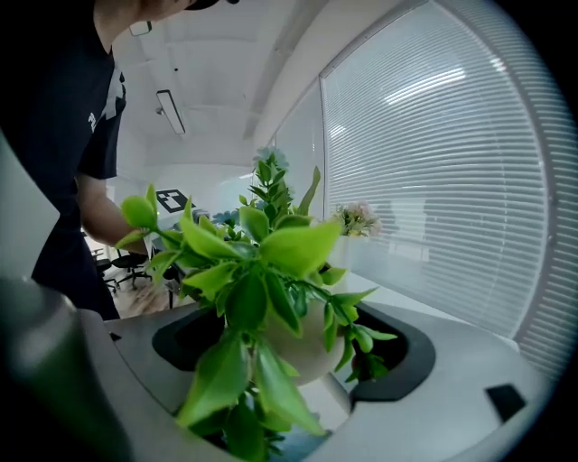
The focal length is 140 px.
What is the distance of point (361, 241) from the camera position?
2.105 ft

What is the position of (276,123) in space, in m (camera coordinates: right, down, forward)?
(-0.147, -1.502, 1.620)

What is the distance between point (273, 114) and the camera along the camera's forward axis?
1.734 m

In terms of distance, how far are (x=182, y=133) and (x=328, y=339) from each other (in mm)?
3449

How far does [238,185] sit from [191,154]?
4.690 feet

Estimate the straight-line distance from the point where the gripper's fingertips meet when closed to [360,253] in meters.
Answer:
0.663

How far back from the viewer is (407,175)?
41.4 centimetres

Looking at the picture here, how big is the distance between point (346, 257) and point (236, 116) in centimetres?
338.4

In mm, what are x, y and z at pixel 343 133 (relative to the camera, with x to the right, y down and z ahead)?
(334, -575, 681)

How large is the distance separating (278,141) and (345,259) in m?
1.720

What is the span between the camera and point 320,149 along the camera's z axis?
0.893 metres

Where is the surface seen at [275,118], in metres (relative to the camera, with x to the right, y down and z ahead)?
(-0.181, -1.646, 1.676)

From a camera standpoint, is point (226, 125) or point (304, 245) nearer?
point (304, 245)

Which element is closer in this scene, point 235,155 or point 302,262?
point 302,262

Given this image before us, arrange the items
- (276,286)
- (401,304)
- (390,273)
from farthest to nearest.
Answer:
1. (390,273)
2. (401,304)
3. (276,286)

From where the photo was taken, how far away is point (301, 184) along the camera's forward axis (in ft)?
3.797

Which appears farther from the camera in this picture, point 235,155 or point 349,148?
point 235,155

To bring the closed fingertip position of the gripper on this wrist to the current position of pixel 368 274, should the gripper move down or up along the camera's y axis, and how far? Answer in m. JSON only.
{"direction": "down", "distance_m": 0.162}

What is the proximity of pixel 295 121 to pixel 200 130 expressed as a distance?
9.036 ft

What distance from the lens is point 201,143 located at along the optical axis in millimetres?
2717

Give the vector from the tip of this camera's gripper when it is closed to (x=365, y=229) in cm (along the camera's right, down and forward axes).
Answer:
(31.1, -5.7, 38.6)

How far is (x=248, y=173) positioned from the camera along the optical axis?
342.0cm

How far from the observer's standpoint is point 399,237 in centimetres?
46.6

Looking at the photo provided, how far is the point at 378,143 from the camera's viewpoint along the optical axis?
503 millimetres

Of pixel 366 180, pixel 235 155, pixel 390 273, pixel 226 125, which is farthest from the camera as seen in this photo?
pixel 235 155

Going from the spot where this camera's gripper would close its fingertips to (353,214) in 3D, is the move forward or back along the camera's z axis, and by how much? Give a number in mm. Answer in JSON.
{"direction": "forward", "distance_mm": 399}

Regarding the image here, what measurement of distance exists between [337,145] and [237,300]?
94.3 centimetres
